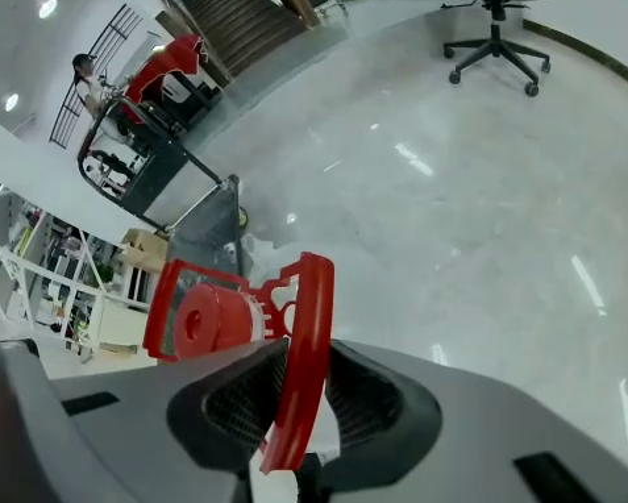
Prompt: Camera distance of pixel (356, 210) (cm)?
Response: Approximately 72.5 centimetres

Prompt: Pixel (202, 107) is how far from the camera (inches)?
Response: Approximately 84.7 inches

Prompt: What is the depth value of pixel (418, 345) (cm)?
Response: Approximately 48.2 centimetres

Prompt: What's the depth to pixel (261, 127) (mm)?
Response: Approximately 1069 millimetres

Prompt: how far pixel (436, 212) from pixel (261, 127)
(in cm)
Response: Approximately 107.6 centimetres

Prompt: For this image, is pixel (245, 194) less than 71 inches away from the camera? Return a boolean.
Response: True

